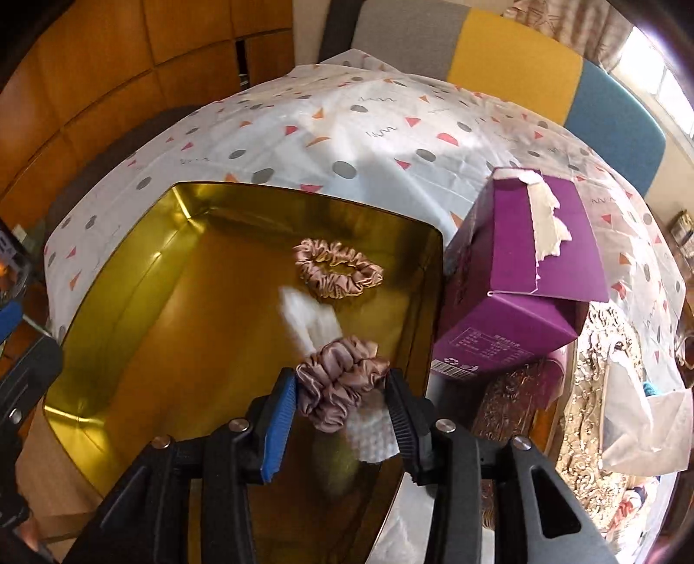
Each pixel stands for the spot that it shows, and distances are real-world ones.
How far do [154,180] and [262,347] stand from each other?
0.362 m

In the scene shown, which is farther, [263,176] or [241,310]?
[263,176]

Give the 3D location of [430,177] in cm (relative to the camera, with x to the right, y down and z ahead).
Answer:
(11.7, -16.4, 30.6)

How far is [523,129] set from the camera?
17.98 inches

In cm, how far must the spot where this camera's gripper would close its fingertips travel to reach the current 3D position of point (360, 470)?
8.3

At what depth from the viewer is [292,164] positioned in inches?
11.80

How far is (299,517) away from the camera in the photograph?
13.8 centimetres

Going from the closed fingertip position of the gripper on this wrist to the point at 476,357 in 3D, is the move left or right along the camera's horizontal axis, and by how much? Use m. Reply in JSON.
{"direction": "right", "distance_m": 0.079}

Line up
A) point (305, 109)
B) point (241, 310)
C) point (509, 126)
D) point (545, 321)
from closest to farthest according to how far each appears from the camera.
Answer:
point (545, 321) → point (241, 310) → point (305, 109) → point (509, 126)

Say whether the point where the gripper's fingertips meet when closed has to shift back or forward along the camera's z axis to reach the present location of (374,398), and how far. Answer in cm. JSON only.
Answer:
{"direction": "back", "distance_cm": 2.1}

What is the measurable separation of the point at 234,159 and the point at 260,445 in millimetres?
380

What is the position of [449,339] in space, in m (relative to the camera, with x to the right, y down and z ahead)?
(0.059, 0.020, 0.137)

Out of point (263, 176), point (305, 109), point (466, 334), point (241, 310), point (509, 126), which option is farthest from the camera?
point (509, 126)

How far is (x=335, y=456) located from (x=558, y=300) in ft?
0.531

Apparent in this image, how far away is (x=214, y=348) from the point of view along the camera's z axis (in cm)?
19.5

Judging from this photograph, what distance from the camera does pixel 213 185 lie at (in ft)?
0.748

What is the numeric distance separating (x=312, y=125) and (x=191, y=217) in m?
0.247

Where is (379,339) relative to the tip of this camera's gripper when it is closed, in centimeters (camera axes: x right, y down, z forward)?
(2.8, -0.9, 7.2)

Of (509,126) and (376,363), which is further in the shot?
(509,126)

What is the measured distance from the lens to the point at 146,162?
364 millimetres

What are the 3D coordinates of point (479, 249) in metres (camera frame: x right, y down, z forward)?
(0.071, -0.028, 0.121)

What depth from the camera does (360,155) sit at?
0.307 metres

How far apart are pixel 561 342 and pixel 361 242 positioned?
7.10 inches

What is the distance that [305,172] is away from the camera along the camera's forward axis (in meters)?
0.290

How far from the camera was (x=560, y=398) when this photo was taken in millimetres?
92

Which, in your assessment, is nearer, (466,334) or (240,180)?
(466,334)

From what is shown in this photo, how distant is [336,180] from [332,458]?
27.7cm
